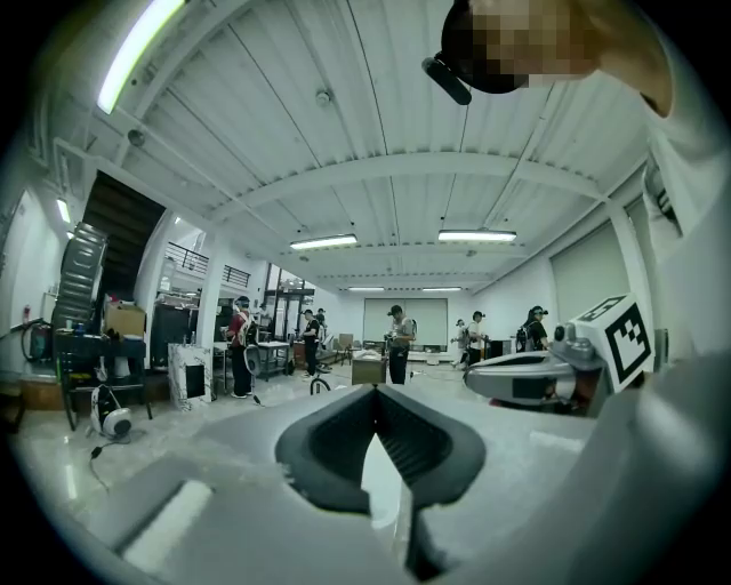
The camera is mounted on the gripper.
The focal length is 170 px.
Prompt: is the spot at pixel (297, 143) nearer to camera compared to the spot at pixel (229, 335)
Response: yes

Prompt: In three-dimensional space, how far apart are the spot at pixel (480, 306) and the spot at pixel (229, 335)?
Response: 5.94 m

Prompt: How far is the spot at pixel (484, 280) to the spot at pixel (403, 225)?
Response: 3.13 m

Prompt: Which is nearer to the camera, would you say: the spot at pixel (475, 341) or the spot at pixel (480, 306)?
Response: the spot at pixel (475, 341)

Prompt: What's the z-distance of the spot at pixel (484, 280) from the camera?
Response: 4.19 m

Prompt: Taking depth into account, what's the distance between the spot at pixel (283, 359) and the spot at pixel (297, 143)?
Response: 4.20 m

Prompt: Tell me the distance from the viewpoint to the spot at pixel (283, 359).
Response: 3.81 m

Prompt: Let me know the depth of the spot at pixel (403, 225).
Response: 2.59 m

